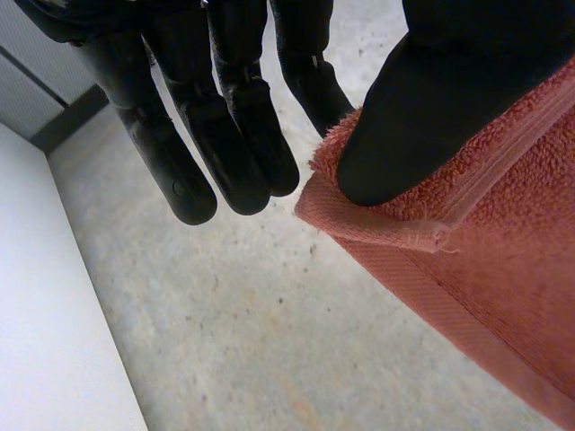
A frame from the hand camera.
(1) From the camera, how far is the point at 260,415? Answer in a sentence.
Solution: The distance between the lens and the point at 260,415 is 20.2 inches.
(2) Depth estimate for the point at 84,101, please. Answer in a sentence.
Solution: The distance from the camera to the point at 84,101 is 44.1 inches.
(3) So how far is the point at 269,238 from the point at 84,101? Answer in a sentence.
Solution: distance from the point at 269,238 to the point at 84,101 is roughly 34.3 inches
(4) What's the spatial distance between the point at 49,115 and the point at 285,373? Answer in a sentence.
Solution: Measured point to point, the point at 49,115 and the point at 285,373 are 42.2 inches apart.
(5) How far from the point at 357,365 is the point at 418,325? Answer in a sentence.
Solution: The actual distance between the point at 418,325 and the point at 357,365 is close to 4.1 inches.
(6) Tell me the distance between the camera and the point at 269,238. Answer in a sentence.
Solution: Measured from the camera, the point at 269,238 is 26.2 inches away.
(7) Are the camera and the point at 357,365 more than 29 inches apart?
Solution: no
